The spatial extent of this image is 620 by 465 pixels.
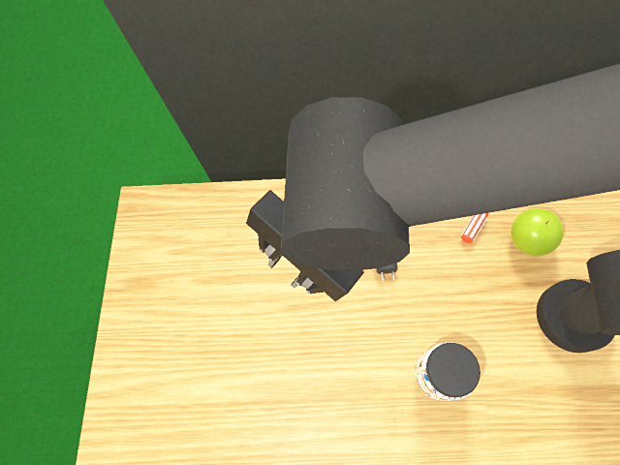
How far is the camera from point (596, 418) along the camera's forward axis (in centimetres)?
65.8

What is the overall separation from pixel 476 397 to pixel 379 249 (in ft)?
1.689

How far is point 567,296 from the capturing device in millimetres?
684

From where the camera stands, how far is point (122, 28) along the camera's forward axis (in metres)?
0.930

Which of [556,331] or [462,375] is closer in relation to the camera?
[462,375]

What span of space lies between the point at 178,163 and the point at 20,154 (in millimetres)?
636

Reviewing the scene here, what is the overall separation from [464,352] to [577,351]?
22.0 centimetres

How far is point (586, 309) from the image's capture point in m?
0.613

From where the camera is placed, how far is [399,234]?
0.900 feet

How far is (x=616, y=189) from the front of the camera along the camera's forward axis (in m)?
0.237

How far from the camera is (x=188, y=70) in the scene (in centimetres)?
104.3

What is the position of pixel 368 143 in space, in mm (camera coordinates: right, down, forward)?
(39, -58, 283)

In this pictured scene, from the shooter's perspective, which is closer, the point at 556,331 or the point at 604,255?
the point at 604,255

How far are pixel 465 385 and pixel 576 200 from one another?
0.443 m

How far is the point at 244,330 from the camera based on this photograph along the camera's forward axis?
2.476 ft

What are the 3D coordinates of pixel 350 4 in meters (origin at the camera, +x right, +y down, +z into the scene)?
(0.083, -0.460, 0.873)
